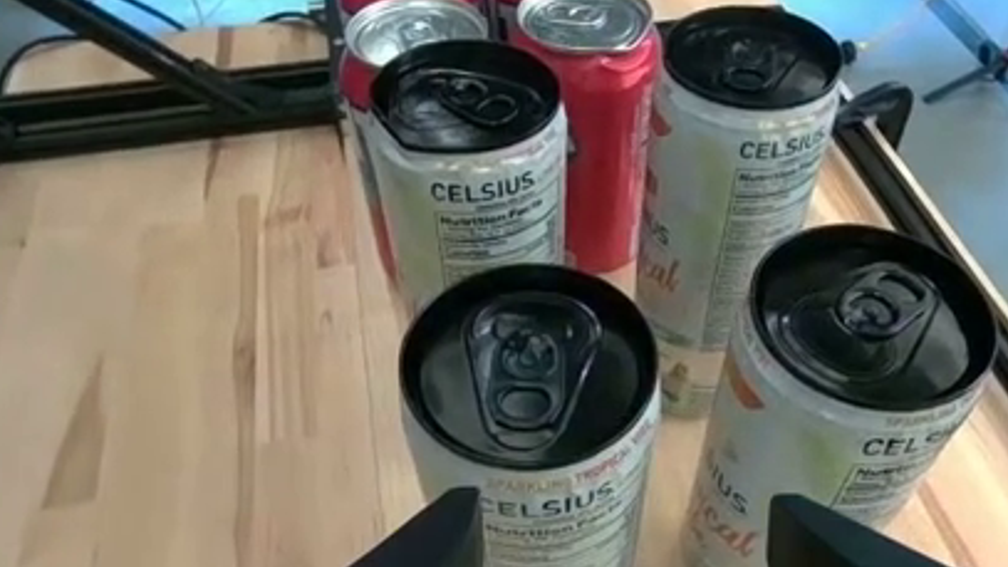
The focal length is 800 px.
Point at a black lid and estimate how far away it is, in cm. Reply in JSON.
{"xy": [526, 362], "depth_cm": 16.9}
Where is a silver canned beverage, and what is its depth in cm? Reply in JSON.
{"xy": [466, 110], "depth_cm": 22.3}
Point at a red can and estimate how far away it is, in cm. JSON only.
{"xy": [588, 28], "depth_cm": 31.0}
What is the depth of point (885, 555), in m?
0.083
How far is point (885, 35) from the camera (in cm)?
241.6
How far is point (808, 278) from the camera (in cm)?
18.7
